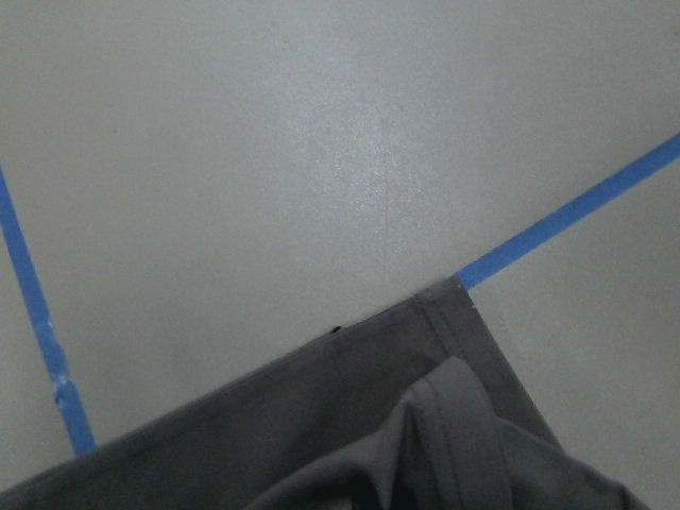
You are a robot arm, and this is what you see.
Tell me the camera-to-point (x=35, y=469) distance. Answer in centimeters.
21.8
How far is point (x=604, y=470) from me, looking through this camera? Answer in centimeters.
19.0
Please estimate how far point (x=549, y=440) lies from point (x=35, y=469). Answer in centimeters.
22.1
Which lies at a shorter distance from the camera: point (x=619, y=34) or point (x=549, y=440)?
point (x=549, y=440)
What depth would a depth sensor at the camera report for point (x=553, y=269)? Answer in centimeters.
22.4
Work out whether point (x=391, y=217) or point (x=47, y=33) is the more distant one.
point (x=47, y=33)
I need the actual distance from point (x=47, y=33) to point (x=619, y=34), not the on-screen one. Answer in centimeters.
36.3
